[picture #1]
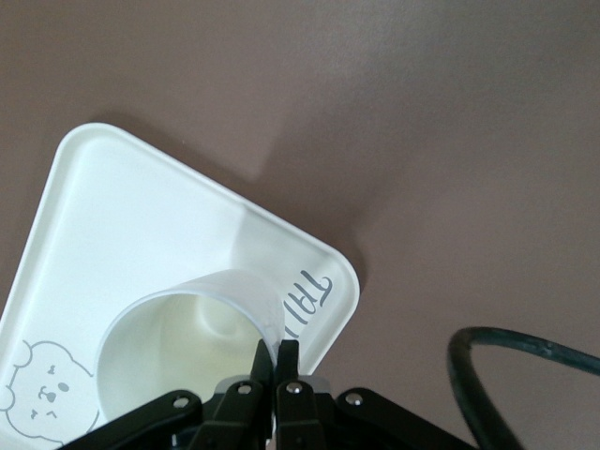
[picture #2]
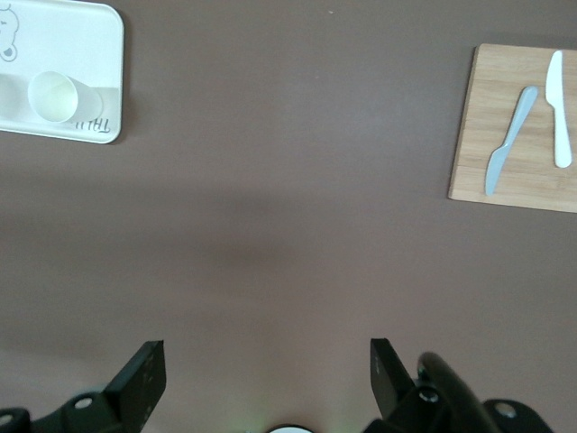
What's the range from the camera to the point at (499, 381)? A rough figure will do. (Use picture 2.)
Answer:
64 centimeters
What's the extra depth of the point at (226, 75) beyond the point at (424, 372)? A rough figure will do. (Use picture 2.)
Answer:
46 centimeters
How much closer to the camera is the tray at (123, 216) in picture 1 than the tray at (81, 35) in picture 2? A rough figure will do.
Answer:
32 centimeters
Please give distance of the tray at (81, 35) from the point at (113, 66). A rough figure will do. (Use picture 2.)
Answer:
7 centimeters
